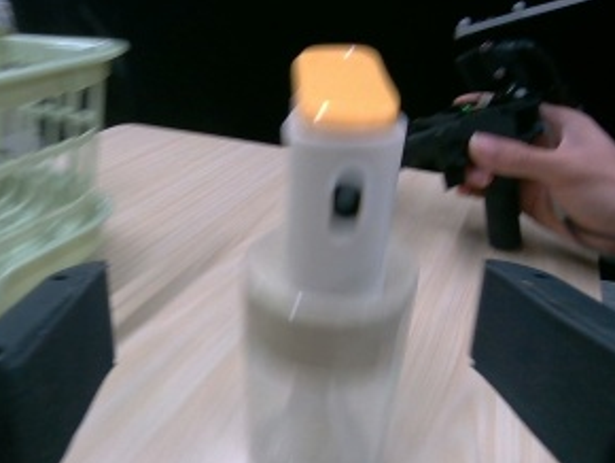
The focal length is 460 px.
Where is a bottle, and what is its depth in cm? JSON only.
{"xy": [334, 272], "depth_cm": 13.5}
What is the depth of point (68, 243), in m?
0.30
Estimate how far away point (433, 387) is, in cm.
24.4
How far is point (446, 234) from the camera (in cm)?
38.8
